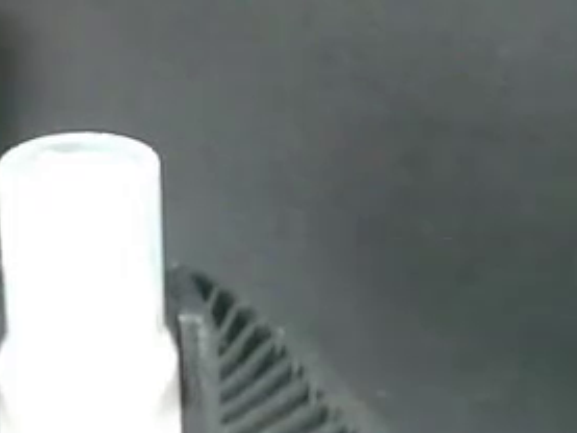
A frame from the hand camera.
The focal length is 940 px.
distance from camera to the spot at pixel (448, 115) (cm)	27
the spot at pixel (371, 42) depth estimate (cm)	27
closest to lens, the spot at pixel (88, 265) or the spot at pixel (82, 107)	spot at pixel (88, 265)
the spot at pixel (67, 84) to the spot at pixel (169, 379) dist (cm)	16
